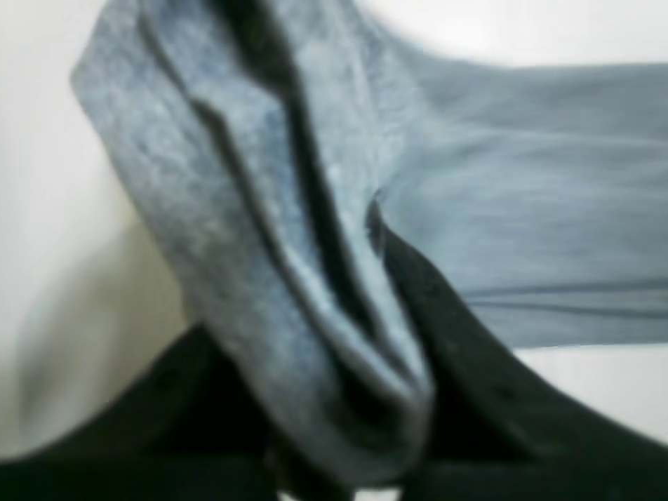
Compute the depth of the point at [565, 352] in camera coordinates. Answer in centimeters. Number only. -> 20.8
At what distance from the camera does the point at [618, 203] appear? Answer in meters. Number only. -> 0.207
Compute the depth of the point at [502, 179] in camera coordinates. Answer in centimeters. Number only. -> 20.0
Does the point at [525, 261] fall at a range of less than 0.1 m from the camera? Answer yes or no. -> No
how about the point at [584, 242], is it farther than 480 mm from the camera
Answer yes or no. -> No
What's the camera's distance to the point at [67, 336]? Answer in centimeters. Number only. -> 20.1
